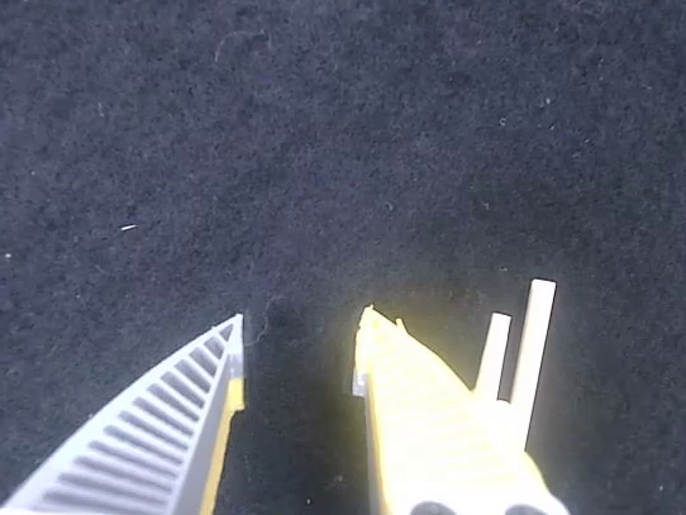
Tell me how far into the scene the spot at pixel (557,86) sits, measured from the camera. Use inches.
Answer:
5.9
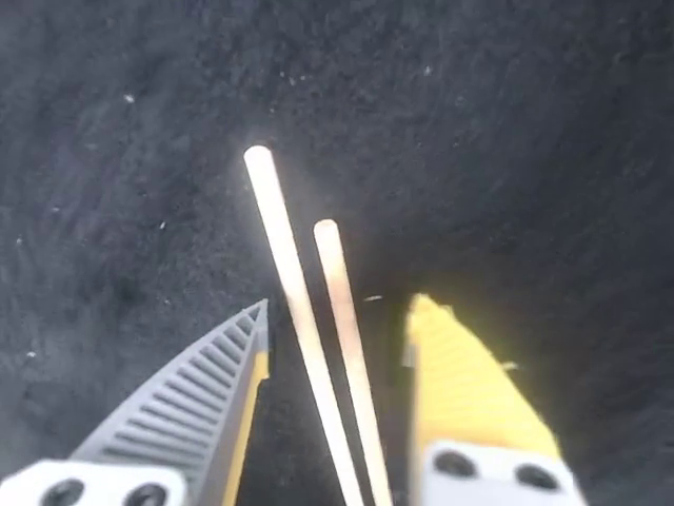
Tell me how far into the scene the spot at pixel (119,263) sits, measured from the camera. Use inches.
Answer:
4.9
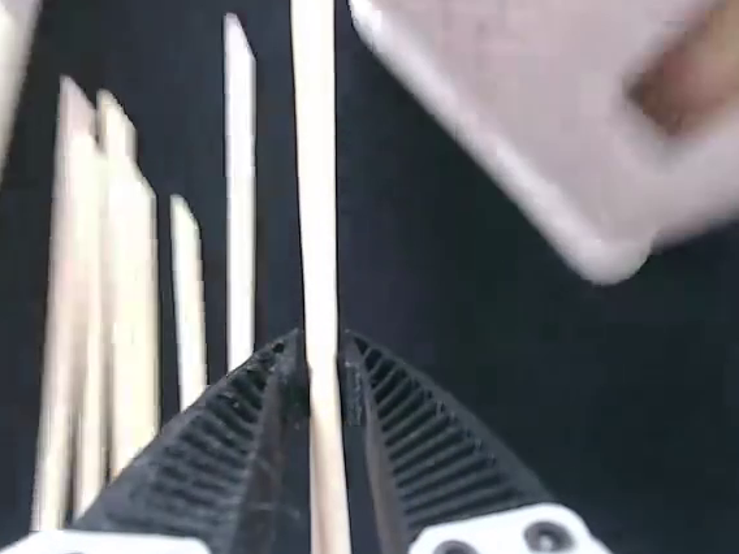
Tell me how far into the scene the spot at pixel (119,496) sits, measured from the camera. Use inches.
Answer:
3.4
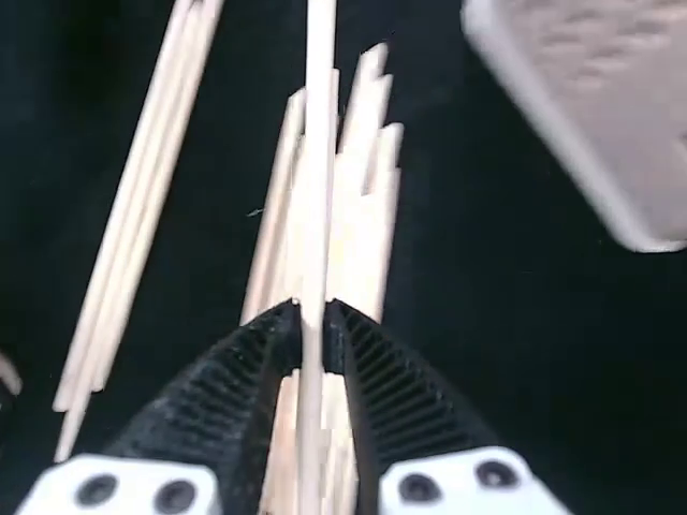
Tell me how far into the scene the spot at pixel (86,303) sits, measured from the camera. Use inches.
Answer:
8.0
